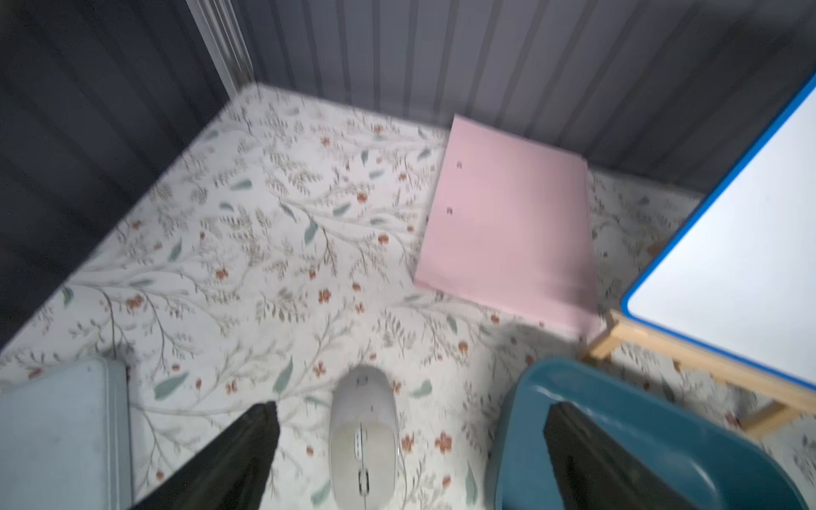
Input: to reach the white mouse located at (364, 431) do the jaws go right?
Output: nope
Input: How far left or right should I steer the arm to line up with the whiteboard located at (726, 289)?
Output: 26.9 cm to the right
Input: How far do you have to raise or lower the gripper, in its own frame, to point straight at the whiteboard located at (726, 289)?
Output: 4.5 cm down
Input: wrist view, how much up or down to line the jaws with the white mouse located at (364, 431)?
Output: 15.4 cm down
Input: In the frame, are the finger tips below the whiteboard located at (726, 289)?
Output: yep
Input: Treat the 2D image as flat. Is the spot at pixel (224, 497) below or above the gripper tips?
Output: below
